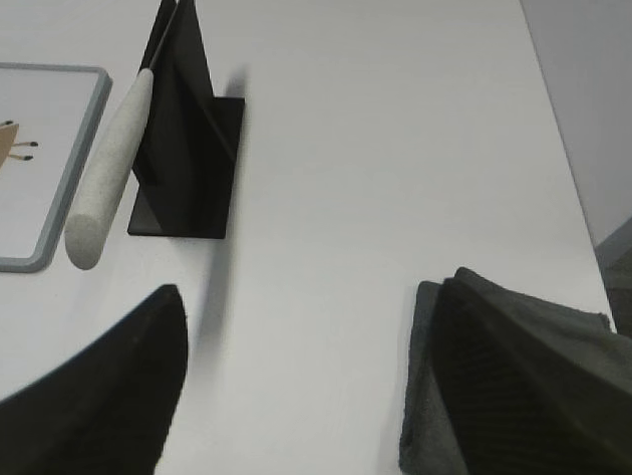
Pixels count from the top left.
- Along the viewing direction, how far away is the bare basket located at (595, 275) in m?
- I can't spot any bare basket.
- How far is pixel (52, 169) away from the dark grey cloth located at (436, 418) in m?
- 0.368 metres
